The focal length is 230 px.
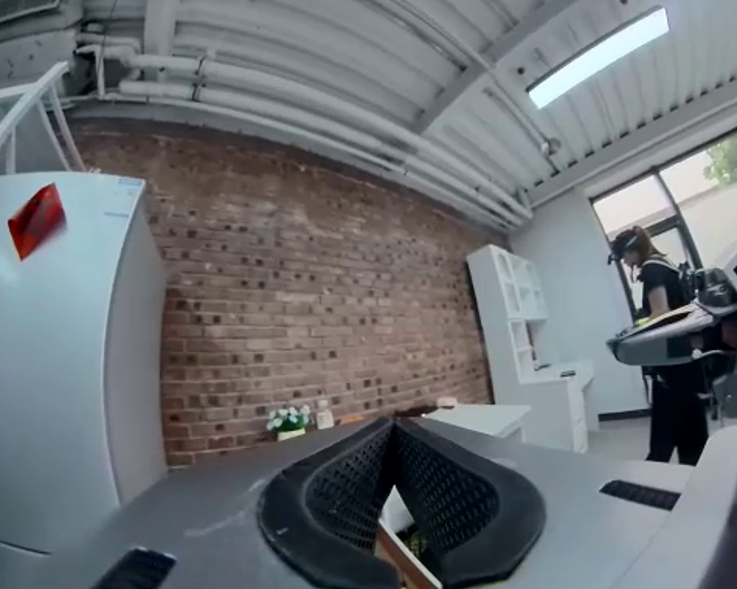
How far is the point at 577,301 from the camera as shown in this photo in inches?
78.31

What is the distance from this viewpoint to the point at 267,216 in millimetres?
1223

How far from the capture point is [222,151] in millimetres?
1181

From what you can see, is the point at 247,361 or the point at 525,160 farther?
the point at 525,160

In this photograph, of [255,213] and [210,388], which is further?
[255,213]

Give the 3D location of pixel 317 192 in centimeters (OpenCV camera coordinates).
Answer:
(-33.4, -65.3, 144.2)

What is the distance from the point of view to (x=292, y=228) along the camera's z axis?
1.279m

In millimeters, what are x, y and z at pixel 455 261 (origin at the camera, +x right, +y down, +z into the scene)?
(768, -302, 1988)

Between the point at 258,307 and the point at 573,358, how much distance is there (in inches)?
115.31

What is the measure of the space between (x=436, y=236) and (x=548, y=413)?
64.67 inches

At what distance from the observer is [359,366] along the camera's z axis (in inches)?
48.57

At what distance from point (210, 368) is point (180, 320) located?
9.54 inches

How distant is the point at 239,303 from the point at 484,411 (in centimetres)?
133.0

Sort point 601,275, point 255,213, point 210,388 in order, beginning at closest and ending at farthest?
point 210,388, point 255,213, point 601,275

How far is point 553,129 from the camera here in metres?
1.604

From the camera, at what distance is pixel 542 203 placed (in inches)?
94.57

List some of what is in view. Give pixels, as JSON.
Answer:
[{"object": "drawer", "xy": [411, 578]}]

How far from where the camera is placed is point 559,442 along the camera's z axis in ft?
3.716
